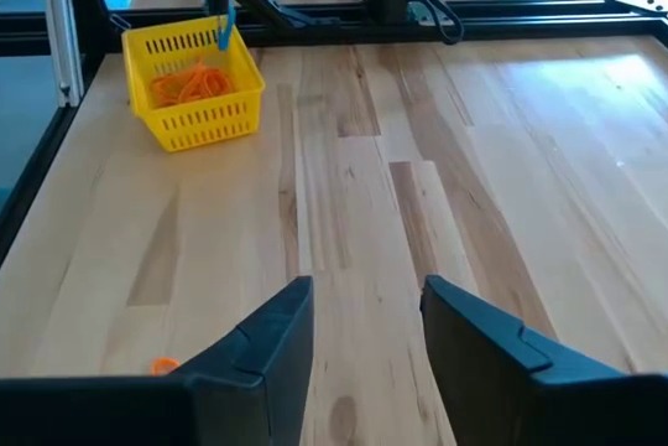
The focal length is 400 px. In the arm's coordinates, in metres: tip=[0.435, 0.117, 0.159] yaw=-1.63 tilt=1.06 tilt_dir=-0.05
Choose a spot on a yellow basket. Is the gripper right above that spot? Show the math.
Yellow basket: at (163, 48)
Going straight down, the gripper lands at: (356, 435)
Gap right in the image ~ -0.199 m
Gap up in the image ~ 0.366 m
Image right, in the arm's axes = (cos(yaw), sin(yaw)) = (cos(-1.63), sin(-1.63)) = (-0.059, -0.998)
Image up, in the arm's axes = (-sin(yaw), cos(yaw)) = (0.998, -0.059)
Move = gap right * image right + gap up * image up = -0.199 * (-0.059, -0.998) + 0.366 * (0.998, -0.059) = (0.377, 0.177) m
Target = tip + move = (0.435, 0.117) + (0.377, 0.177) = (0.812, 0.294) m
Distance to move = sqrt(0.377**2 + 0.177**2) = 0.416 m
Lined up (within 0.02 m)? 0.416 >= 0.02, so no
